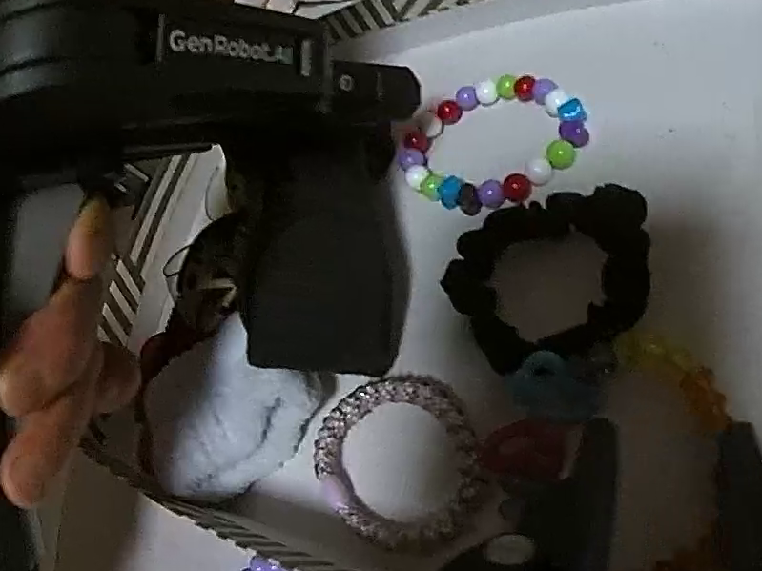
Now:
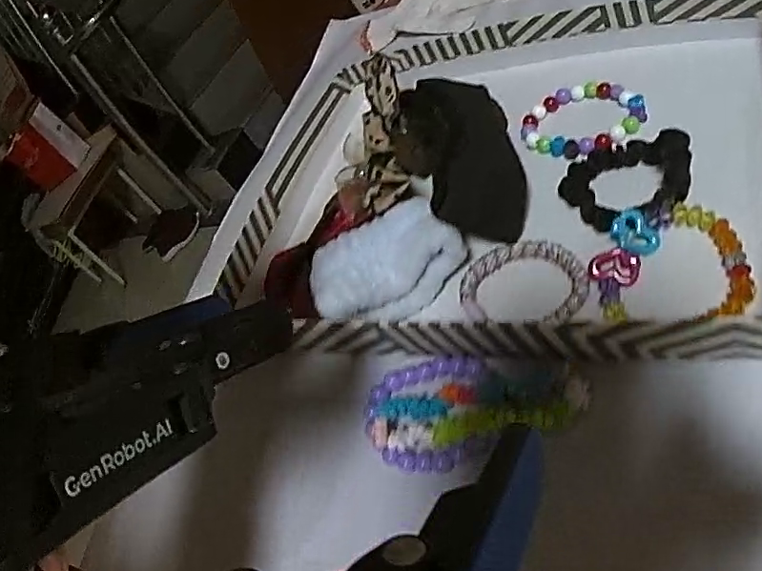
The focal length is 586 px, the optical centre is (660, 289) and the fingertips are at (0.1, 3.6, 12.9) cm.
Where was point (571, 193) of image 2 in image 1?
[462, 293]
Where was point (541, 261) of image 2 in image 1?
[422, 414]
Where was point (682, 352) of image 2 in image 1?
out of view
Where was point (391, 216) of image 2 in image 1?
[218, 341]
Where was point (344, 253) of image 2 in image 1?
[173, 392]
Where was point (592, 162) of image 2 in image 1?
[496, 230]
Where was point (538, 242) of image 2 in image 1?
[418, 379]
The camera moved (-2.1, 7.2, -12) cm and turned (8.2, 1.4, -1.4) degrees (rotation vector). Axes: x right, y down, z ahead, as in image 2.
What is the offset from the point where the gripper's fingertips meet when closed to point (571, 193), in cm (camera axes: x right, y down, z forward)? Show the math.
Same point in image 1: (462, 293)
Lens distortion: small
Without the rotation = (462, 293) rotated by (-8.2, -1.4, 1.4) degrees = (443, 373)
Parallax in y = 373 - 193 = 180 px
Pixels from centre = 373 - 289 = 84 px
Depth = (focal length * move down - pixels from centre * move ahead) / parallax = (586 * 7.2 - 84 * (-12)) / 180 = (4219.2 - (-1008)) / 180 = 5227.2 / 180 = 29.0 cm
Right of the camera = (x - centre x) * depth / focal length = (571 - 660) * 29.0 / 586 = -4.4 cm
Down from the camera = (y - centre y) * depth / focal length = (193 - 289) * 29.0 / 586 = -4.8 cm
From the fingertips = (right, down, depth) - fingertips = (-4.4, -4.8, 29.0) - (0.1, 3.6, 12.9) = (-4.5, -8.4, 16.1) cm
If I closed now, would that point be between the fingertips? no
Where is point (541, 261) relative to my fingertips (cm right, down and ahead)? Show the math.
Same point in image 1: (422, 414)
Lens distortion: noticeable, but triangulation still works here
Without the rotation = (422, 414) rotated by (-8.2, -1.4, 1.4) degrees = (391, 500)
Parallax in y = 500 - 261 = 239 px
Pixels from centre = 500 - 289 = 211 px
Depth = (focal length * move down - pixels from centre * move ahead) / parallax = (586 * 7.2 - 211 * (-12)) / 239 = (4219.2 - (-2532)) / 239 = 6751.2 / 239 = 28.2 cm
Right of the camera = (x - centre x) * depth / focal length = (541 - 660) * 28.2 / 586 = -5.7 cm
Down from the camera = (y - centre y) * depth / focal length = (261 - 289) * 28.2 / 586 = -1.3 cm
From the fingertips = (right, down, depth) - fingertips = (-5.7, -1.3, 28.2) - (0.1, 3.6, 12.9) = (-5.8, -4.9, 15.3) cm
If I closed now, would that point be between the fingertips? no
